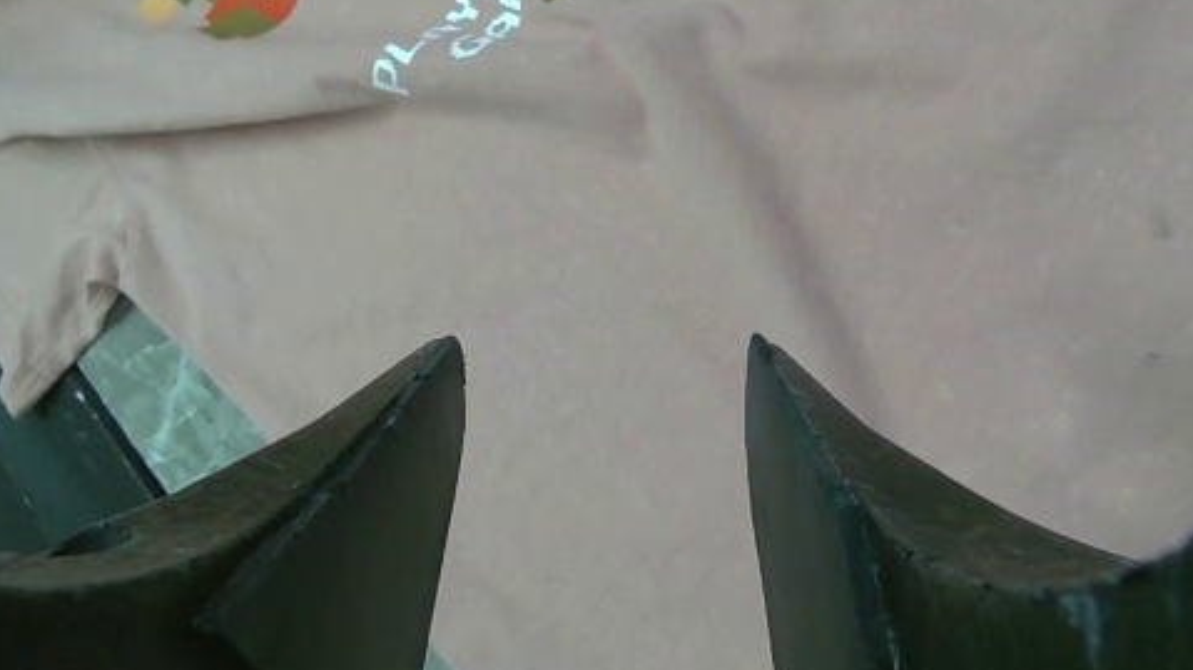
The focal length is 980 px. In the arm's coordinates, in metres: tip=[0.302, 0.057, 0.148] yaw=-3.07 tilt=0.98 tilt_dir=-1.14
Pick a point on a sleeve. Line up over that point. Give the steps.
Sleeve: at (13, 225)
Where the gripper would land: (851, 320)
Offset right in the image ≈ -0.394 m
Offset up in the image ≈ 0.033 m
Image right, in the arm's axes = (cos(yaw), sin(yaw)) = (cos(-3.07), sin(-3.07)) = (-0.997, -0.072)
Image up, in the arm's axes = (-sin(yaw), cos(yaw)) = (0.072, -0.997)
Move = offset right × image right + offset up × image up = -0.394 × (-0.997, -0.072) + 0.033 × (0.072, -0.997) = (0.395, -0.005) m
Target = tip + move = (0.302, 0.057) + (0.395, -0.005) = (0.697, 0.052) m
Length of the move = √(0.395² + (-0.005)²) = 0.395 m
Already lined up (within 0.02 m)? 0.395 ≥ 0.02, so no
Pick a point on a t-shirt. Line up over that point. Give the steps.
T-shirt: at (922, 18)
Where the gripper would land: (851, 320)
Offset right in the image ≈ 0.021 m
Offset up in the image ≈ 0.082 m
Image right, in the arm's axes = (cos(yaw), sin(yaw)) = (cos(-3.07), sin(-3.07)) = (-0.997, -0.072)
Image up, in the arm's axes = (-sin(yaw), cos(yaw)) = (0.072, -0.997)
Move = offset right × image right + offset up × image up = 0.021 × (-0.997, -0.072) + 0.082 × (0.072, -0.997) = (-0.015, -0.083) m
Target = tip + move = (0.302, 0.057) + (-0.015, -0.083) = (0.287, -0.026) m
Length of the move = √((-0.015)² + (-0.083)²) = 0.084 m
Already lined up (within 0.02 m)? 0.084 ≥ 0.02, so no
